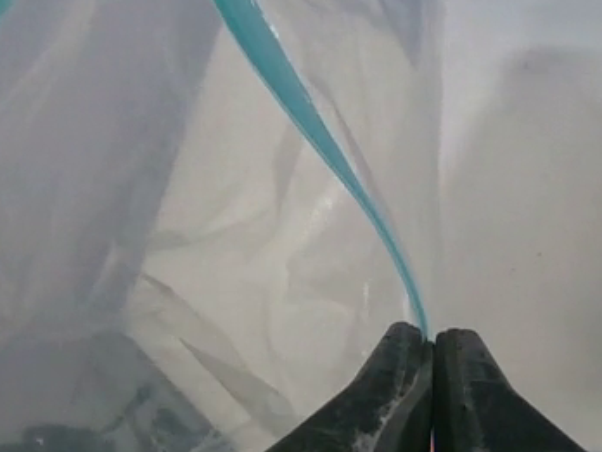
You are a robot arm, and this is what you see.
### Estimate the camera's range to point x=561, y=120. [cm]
37.0 centimeters

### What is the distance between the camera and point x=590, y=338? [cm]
32.5 centimeters

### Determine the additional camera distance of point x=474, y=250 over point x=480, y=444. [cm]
31.7 centimeters

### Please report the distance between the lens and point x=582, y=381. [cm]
32.4 centimeters

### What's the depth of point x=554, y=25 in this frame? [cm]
38.9 centimeters

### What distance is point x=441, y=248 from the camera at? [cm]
42.2 centimeters

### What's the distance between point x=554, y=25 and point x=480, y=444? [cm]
35.3 centimeters

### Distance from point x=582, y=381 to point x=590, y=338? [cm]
2.0 centimeters

